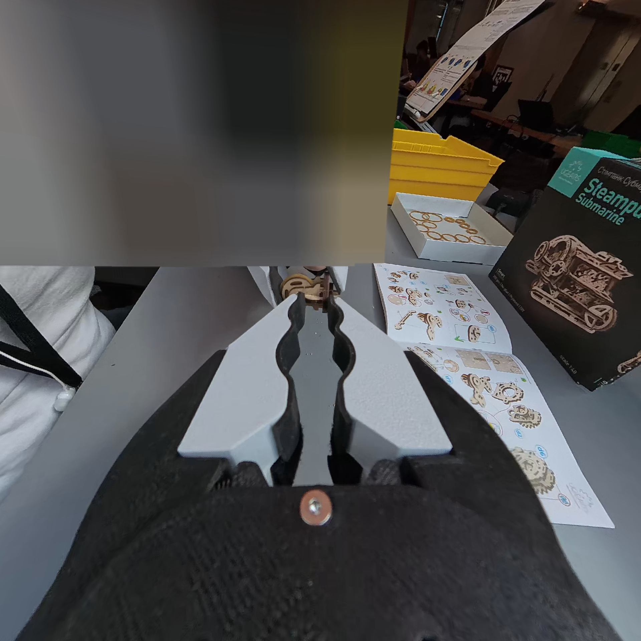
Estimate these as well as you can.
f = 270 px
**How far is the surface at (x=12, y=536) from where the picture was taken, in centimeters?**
Approx. 14.8 centimeters

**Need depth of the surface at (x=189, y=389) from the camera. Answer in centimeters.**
Approx. 8.0 centimeters

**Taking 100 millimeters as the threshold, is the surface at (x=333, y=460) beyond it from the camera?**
Yes

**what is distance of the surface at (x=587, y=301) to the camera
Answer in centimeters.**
Approx. 27.0 centimeters

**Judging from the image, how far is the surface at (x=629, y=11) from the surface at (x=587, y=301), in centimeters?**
Approx. 744.3 centimeters

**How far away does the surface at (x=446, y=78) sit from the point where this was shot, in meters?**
Approx. 1.016 meters

